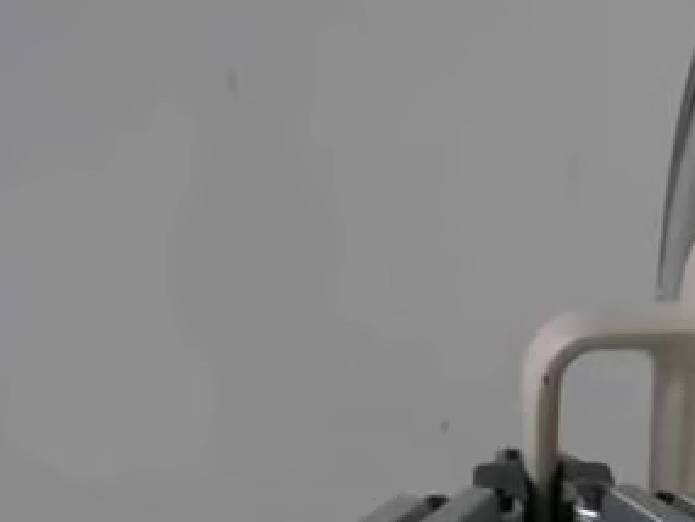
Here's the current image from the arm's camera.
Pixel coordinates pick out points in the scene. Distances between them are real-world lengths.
The spot at pixel x=547, y=106 lies at a distance from the spot at pixel x=666, y=157 of about 84mm.
The spot at pixel x=630, y=89 appears at a camera distance of 491mm.
The depth of the spot at pixel x=452, y=471 is 538mm.
The Euclidean distance from the spot at pixel x=98, y=489 to the spot at pixel x=452, y=471 measures 244mm.
When the spot at pixel x=547, y=106 and the spot at pixel x=169, y=501 are compared by distance to the camera, the closer is the spot at pixel x=547, y=106.
The distance between the lens and the spot at pixel x=647, y=186 is 496mm.
Between the spot at pixel x=666, y=157 and the spot at pixel x=98, y=489, the more distant from the lens is the spot at pixel x=98, y=489.
